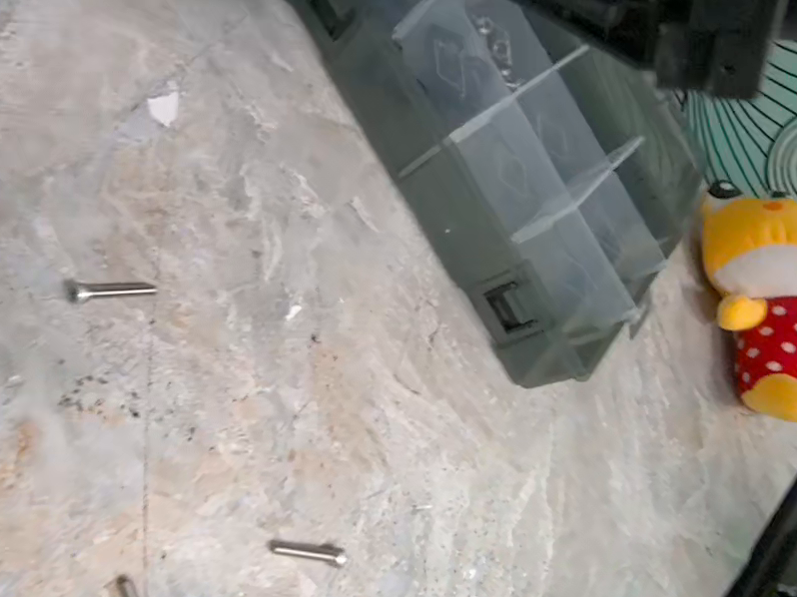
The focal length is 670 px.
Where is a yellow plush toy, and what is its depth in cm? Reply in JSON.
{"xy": [772, 259], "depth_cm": 54.7}
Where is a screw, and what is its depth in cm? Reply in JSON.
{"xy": [127, 588], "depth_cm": 25.2}
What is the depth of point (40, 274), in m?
0.27
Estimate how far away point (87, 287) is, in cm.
27.8
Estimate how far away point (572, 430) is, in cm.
43.3
